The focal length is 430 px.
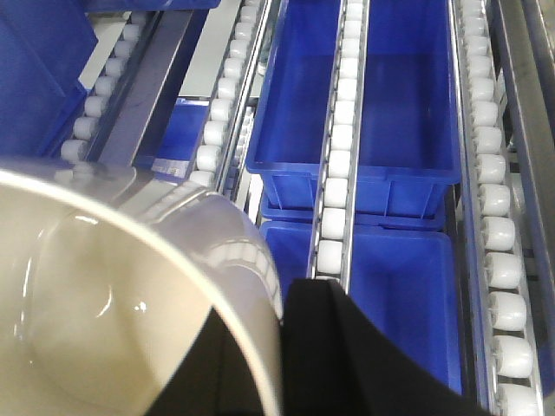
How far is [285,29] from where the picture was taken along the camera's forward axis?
0.908 meters

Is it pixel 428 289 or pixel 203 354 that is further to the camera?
pixel 428 289

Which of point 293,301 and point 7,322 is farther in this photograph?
point 7,322

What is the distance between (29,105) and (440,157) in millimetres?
652

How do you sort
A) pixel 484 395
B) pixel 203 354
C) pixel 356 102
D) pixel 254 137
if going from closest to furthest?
pixel 203 354, pixel 484 395, pixel 356 102, pixel 254 137

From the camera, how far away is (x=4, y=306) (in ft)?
0.479

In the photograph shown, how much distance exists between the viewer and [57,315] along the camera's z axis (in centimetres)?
15.6

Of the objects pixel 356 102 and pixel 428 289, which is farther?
pixel 428 289

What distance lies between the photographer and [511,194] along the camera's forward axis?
412mm

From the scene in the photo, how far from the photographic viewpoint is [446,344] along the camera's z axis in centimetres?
66.9

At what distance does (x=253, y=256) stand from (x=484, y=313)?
0.317m

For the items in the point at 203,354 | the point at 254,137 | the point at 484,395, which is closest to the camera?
the point at 203,354

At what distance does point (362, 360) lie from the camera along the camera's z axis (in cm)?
8.0

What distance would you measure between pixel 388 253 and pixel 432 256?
0.250 feet

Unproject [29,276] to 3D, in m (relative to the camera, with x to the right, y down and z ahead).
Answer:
(-0.086, 0.028, 0.150)

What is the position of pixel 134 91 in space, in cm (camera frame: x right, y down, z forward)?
(-17.1, -12.3, 51.5)

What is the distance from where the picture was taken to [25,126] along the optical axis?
49.2cm

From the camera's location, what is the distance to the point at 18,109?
47.9 cm

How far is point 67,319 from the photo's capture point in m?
0.157

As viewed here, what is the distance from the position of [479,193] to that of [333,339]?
37.8cm

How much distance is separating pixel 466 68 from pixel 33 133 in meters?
0.510

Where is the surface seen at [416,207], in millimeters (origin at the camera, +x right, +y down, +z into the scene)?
(240, 23, 751)

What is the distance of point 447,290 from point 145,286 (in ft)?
2.132
